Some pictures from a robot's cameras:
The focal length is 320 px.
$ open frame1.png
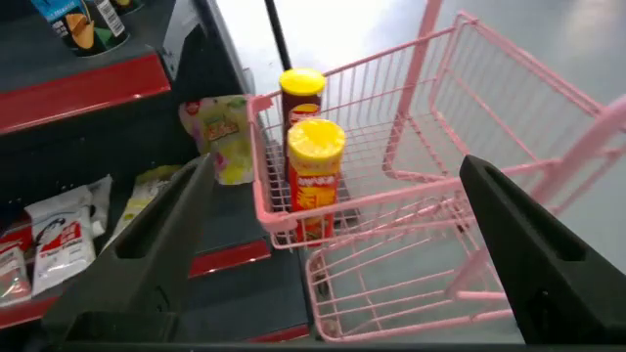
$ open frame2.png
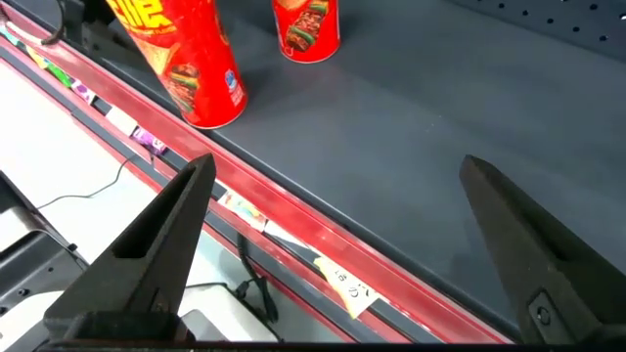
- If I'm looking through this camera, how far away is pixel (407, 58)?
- 32.0 cm or so.
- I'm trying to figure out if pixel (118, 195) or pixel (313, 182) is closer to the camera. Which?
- It looks like pixel (313, 182) is nearer.
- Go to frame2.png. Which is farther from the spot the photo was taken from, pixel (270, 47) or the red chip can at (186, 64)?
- Pixel (270, 47) sits farther back.
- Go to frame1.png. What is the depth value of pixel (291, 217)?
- About 41.5 cm.
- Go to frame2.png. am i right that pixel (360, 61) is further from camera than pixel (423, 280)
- Yes.
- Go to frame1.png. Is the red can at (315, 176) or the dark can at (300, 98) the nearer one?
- The red can is the nearer one.
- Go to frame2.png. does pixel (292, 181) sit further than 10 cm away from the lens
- Yes.
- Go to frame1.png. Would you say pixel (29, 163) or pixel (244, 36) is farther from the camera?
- Pixel (244, 36), I'd say.
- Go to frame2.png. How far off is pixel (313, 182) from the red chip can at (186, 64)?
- 12.8 cm or so.
